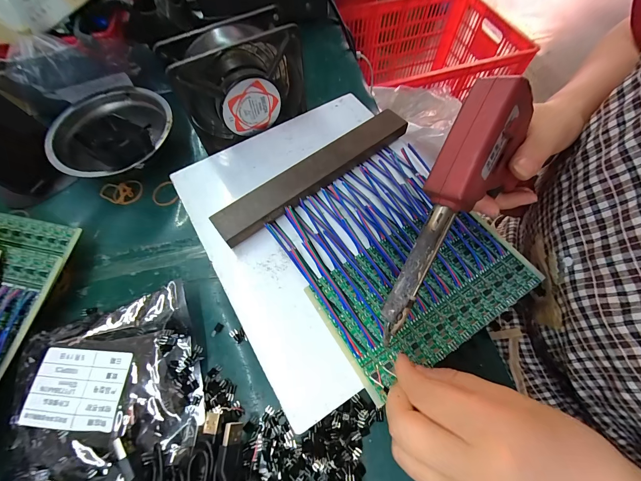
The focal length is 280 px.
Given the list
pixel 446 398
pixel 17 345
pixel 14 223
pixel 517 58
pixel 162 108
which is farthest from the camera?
pixel 517 58

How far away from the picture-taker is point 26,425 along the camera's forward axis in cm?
19.3

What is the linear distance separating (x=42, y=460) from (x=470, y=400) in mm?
271

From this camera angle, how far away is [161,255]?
0.280 meters

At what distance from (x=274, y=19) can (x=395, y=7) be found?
1287mm

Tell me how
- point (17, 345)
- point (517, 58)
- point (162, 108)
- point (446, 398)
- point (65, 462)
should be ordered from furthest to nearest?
point (517, 58) > point (162, 108) > point (17, 345) > point (65, 462) > point (446, 398)

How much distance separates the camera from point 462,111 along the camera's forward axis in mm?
177

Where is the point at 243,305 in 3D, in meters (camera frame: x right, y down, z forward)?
(-0.061, 0.051, 0.222)

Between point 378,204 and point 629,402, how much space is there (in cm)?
20.5

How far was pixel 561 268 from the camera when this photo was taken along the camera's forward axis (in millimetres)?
202

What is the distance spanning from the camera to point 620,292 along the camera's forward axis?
16.9 cm

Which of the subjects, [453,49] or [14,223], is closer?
[14,223]

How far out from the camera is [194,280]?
0.267m

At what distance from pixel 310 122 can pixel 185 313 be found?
228 millimetres

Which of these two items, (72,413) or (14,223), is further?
(14,223)

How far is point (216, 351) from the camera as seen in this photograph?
0.784 ft

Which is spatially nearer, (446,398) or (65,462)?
(446,398)

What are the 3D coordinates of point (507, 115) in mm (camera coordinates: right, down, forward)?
(109, -73, 164)

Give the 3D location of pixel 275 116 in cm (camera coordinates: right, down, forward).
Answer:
(-4.9, -13.4, 30.5)

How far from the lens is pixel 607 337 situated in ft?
0.558

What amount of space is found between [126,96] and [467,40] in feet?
5.066

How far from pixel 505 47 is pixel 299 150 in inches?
46.89

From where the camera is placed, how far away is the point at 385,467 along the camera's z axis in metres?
0.202
